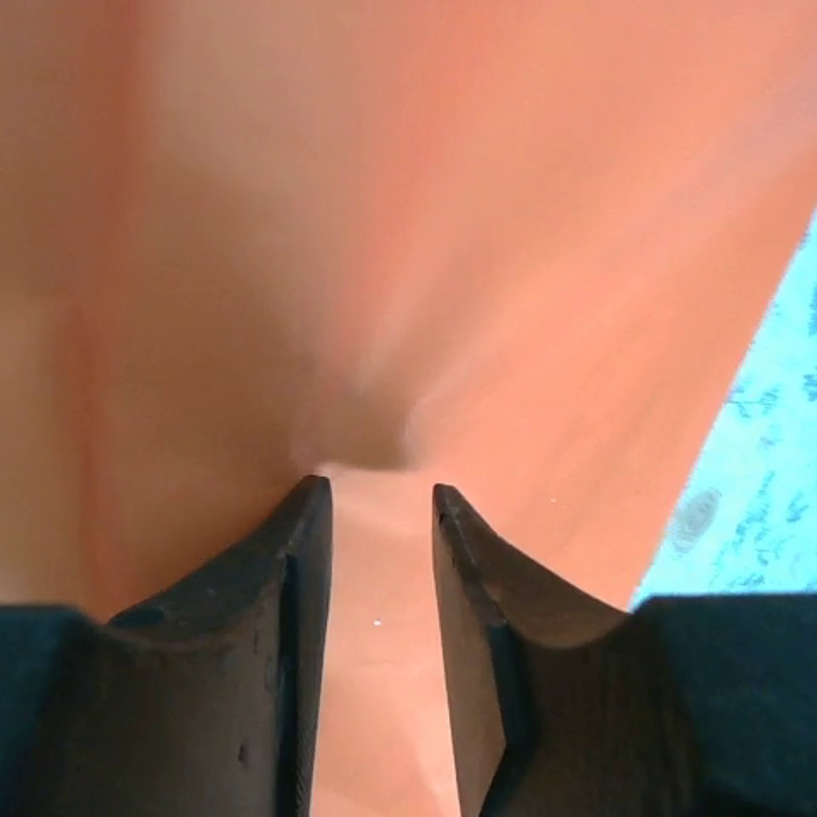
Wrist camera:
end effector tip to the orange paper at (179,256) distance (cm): 6.6
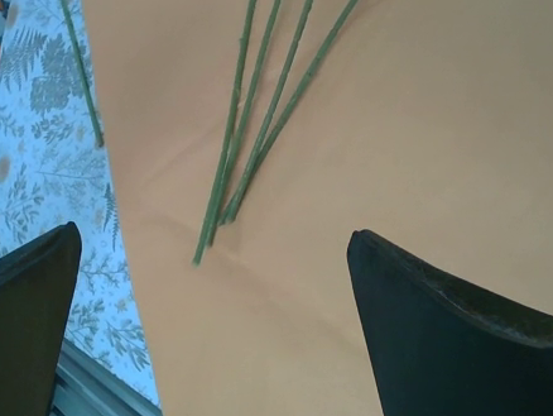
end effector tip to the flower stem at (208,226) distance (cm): 24.1
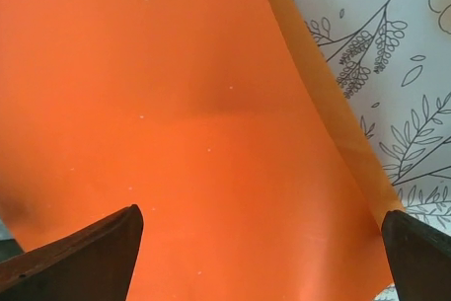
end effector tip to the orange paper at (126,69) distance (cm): 9.7
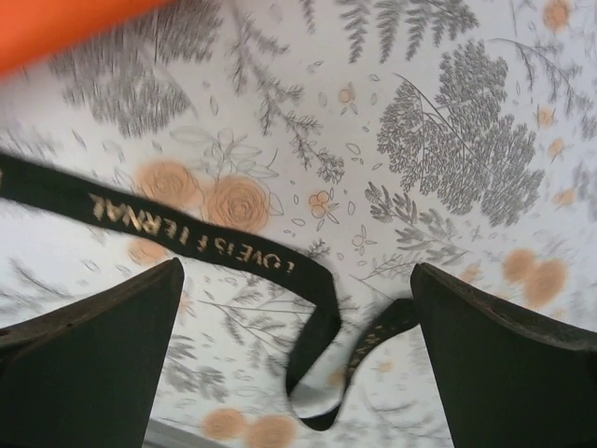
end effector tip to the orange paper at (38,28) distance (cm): 13.0
